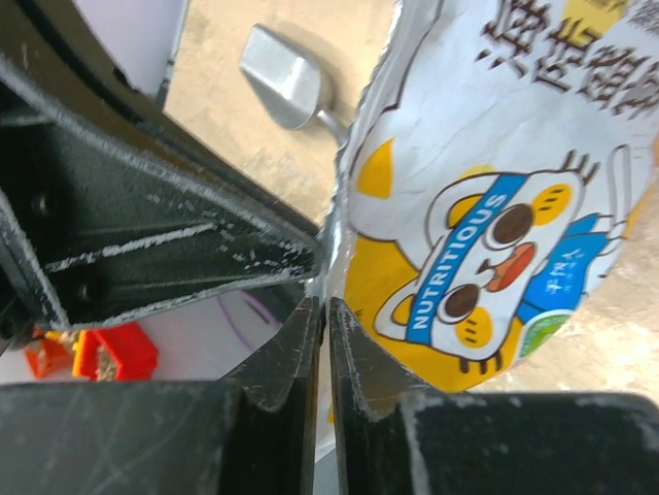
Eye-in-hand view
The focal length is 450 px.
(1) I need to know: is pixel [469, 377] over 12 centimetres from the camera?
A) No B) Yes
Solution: B
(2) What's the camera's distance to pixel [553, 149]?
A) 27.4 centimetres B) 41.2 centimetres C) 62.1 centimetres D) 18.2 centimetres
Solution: D
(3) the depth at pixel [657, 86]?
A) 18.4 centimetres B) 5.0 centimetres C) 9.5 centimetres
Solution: A
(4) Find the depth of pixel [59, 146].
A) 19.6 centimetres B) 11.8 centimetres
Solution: B
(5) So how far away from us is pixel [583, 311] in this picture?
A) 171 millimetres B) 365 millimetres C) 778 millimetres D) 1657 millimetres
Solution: B
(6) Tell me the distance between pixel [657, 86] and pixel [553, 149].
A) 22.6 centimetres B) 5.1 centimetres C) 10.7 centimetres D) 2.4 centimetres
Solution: B
